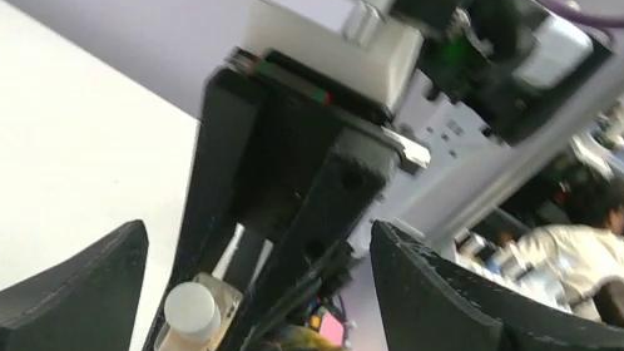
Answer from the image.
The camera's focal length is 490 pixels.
> Relative to the hand, does the white cap at (192, 314) fall on the left or right?
left
